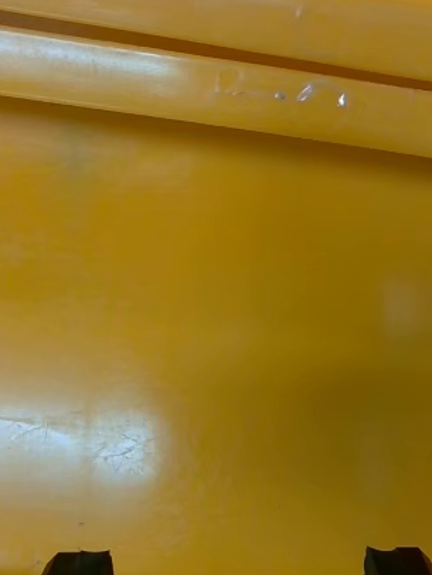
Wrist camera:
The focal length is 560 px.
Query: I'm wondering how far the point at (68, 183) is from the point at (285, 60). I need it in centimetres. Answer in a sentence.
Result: Between the point at (285, 60) and the point at (68, 183), the distance is 10.3 cm.
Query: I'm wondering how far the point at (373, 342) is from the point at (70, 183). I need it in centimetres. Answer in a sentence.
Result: Between the point at (70, 183) and the point at (373, 342), the distance is 13.4 cm.
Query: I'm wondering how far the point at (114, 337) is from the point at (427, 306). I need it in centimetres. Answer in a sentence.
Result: Between the point at (427, 306) and the point at (114, 337), the distance is 12.7 cm.
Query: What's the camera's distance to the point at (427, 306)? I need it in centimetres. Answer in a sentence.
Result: The estimated depth of the point at (427, 306) from the camera is 22.2 cm.
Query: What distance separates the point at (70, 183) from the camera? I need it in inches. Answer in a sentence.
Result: In camera coordinates, the point at (70, 183) has a depth of 8.1 in.
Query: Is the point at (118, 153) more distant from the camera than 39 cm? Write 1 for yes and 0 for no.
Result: 0
